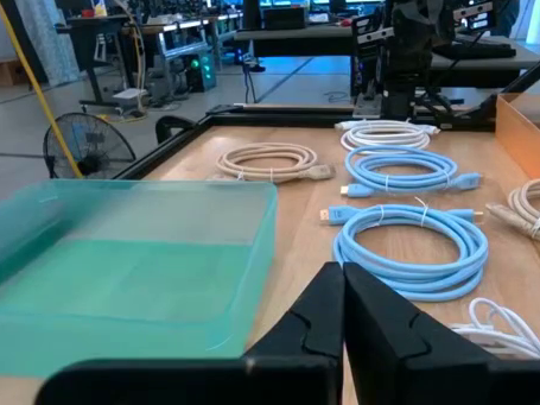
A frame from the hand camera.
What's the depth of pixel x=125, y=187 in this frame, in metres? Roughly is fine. Somewhere near 0.41 metres.
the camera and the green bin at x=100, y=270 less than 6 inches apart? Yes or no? No
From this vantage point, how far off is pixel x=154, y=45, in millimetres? It's about 3601 millimetres away.
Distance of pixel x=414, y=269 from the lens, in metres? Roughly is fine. It's about 0.30 metres away.
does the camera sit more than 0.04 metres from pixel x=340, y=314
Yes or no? Yes
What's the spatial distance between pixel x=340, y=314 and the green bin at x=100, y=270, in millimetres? Straight line: 357 millimetres.
